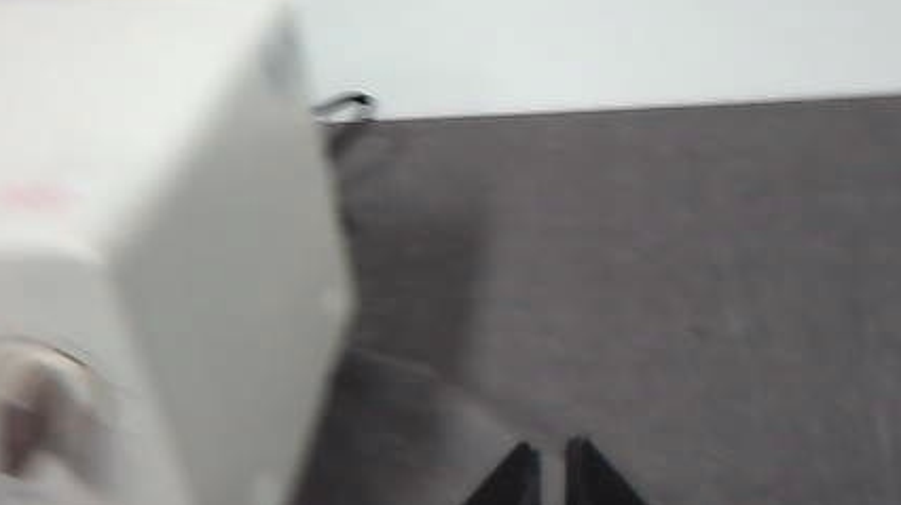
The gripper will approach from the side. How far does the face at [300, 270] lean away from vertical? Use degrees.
1
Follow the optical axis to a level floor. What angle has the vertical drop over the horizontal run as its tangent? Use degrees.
34
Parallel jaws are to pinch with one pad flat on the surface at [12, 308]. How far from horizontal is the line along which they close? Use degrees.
2
